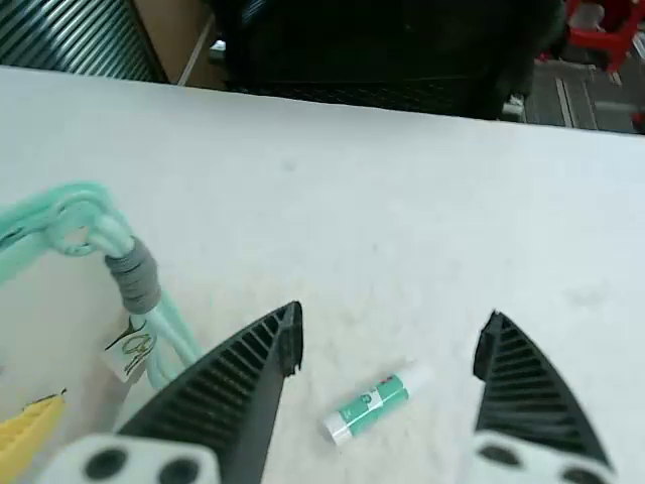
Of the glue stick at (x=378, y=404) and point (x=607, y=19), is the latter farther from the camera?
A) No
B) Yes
B) Yes

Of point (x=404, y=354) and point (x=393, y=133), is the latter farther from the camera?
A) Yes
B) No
A) Yes

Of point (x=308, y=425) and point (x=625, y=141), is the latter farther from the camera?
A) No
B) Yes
B) Yes

